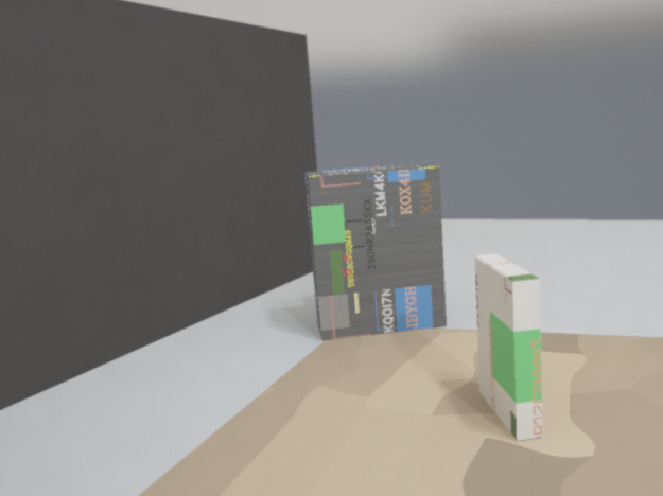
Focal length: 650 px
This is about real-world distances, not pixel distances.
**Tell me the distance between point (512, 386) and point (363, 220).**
About 19.8 centimeters

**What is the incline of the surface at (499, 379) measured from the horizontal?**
About 90 degrees

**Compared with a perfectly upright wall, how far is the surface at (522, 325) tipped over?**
About 0 degrees

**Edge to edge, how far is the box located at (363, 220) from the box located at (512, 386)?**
About 12.7 centimeters

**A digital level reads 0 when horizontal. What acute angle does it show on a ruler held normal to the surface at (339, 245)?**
About 0 degrees

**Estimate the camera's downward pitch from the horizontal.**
About 10 degrees

